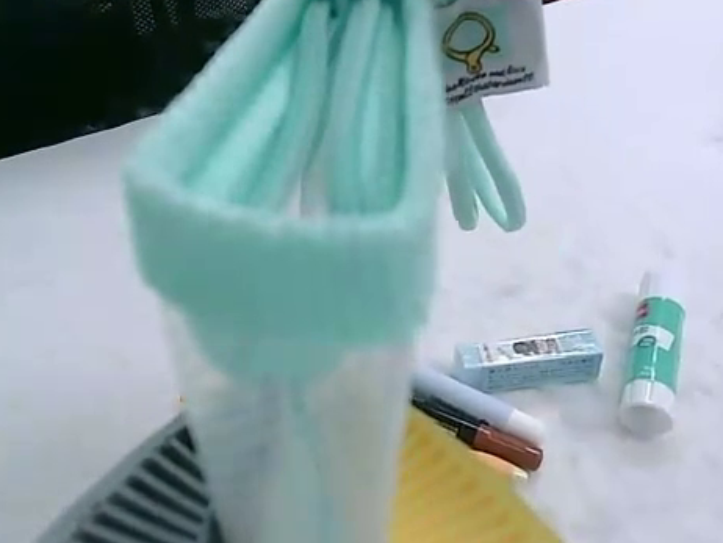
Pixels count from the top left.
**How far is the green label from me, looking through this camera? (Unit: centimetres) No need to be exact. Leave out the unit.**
28

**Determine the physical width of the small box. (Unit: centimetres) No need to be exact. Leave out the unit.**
2

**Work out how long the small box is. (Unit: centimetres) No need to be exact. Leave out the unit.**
6

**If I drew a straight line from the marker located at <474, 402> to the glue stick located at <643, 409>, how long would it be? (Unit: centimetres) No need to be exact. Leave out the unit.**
6

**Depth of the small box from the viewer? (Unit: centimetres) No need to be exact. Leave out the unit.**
29

